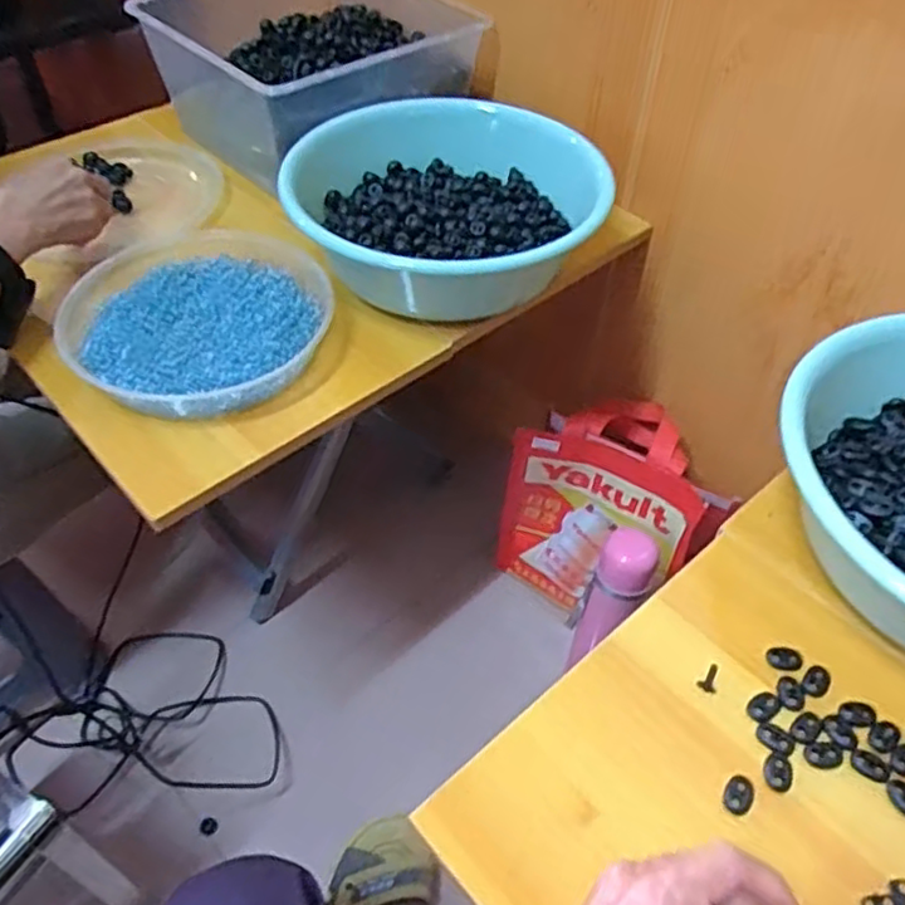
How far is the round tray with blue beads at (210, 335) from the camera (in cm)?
69.2
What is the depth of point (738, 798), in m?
0.442
